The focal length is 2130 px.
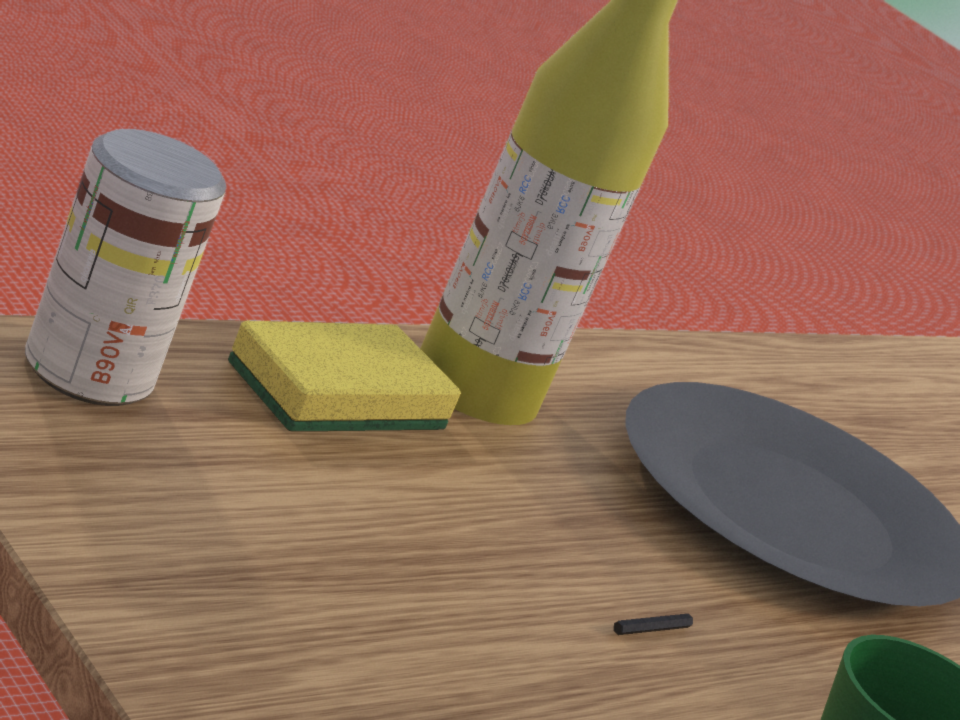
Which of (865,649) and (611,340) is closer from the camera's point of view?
(865,649)

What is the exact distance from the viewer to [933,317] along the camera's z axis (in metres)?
4.141

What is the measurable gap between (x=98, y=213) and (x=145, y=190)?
28 millimetres

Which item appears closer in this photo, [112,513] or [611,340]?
[112,513]

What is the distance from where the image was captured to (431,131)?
13.050 ft

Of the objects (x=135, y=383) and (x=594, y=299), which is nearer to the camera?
(x=135, y=383)

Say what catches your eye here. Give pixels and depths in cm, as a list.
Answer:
- sponge [342,376]: 110.1 cm
- can [124,266]: 99.5 cm

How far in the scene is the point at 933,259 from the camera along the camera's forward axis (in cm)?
447.0

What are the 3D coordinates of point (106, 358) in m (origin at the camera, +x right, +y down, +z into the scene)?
(-0.179, -0.001, 1.016)

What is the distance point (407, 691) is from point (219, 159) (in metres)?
2.622

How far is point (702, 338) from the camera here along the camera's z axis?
140.7 centimetres

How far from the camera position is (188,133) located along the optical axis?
138.42 inches

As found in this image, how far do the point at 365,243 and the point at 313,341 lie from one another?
2280 millimetres

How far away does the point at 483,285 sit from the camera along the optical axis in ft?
3.776

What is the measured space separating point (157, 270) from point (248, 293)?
6.829 ft

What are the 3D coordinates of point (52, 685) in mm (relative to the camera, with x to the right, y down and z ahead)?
(-176, 134, 873)

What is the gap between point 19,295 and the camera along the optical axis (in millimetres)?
2804

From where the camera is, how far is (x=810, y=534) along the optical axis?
1200mm
